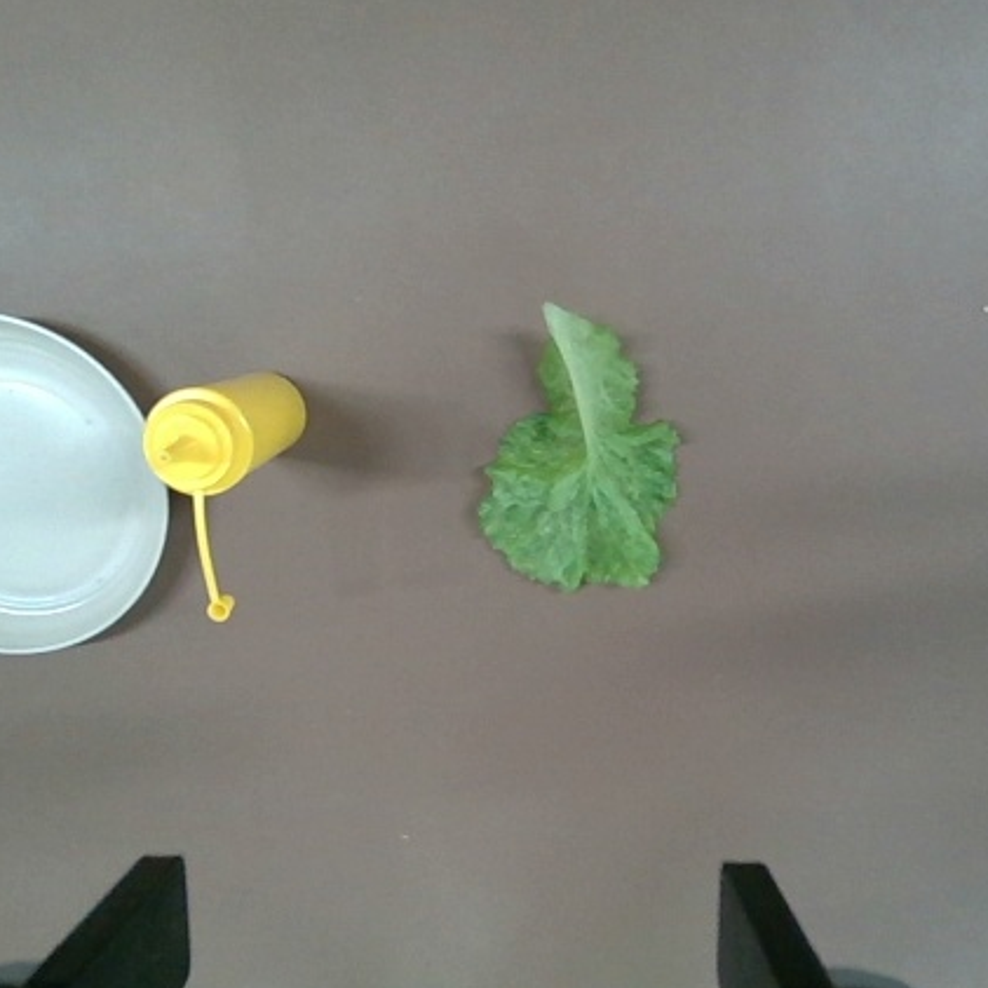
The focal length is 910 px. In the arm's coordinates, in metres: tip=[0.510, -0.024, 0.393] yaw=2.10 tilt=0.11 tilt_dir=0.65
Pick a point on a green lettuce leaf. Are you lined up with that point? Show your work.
Green lettuce leaf: at (580, 477)
Spot straight below the gripper: (487, 505)
Offset right in the image ≈ 0.054 m
Offset up in the image ≈ 0.018 m
Image right, in the arm's axes = (cos(yaw), sin(yaw)) = (cos(2.10), sin(2.10)) = (-0.505, 0.863)
Image up, in the arm's axes = (-sin(yaw), cos(yaw)) = (-0.863, -0.505)
Move = offset right × image right + offset up × image up = 0.054 × (-0.505, 0.863) + 0.018 × (-0.863, -0.505) = (-0.043, 0.038) m
Target = tip + move = (0.510, -0.024) + (-0.043, 0.038) = (0.467, 0.014) m
Distance to move = √((-0.043)² + 0.038²) = 0.057 m
Lined up (within 0.02 m)? 0.057 ≥ 0.02, so no
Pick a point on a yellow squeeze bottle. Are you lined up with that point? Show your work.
Yellow squeeze bottle: at (212, 432)
Spot straight below the gripper: (487, 505)
Offset right in the image ≈ -0.114 m
Offset up in the image ≈ 0.059 m
Image right, in the arm's axes = (cos(yaw), sin(yaw)) = (cos(2.10), sin(2.10)) = (-0.505, 0.863)
Image up, in the arm's axes = (-sin(yaw), cos(yaw)) = (-0.863, -0.505)
Move = offset right × image right + offset up × image up = -0.114 × (-0.505, 0.863) + 0.059 × (-0.863, -0.505) = (0.007, -0.128) m
Target = tip + move = (0.510, -0.024) + (0.007, -0.128) = (0.517, -0.152) m
Distance to move = √(0.007² + (-0.128)²) = 0.128 m
Lined up (within 0.02 m)? 0.128 ≥ 0.02, so no
